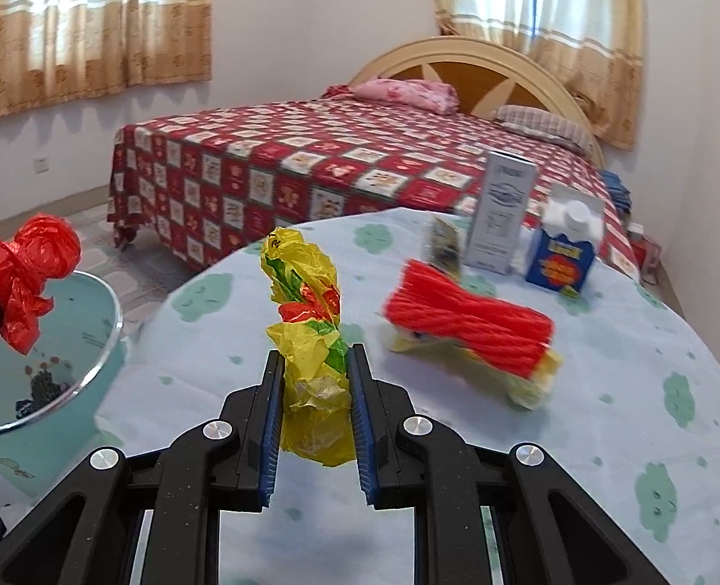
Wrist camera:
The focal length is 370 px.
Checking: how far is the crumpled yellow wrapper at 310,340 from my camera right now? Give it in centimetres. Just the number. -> 11.2
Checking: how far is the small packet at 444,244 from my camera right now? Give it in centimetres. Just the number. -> 41.2
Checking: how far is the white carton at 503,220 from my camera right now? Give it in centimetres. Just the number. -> 37.8
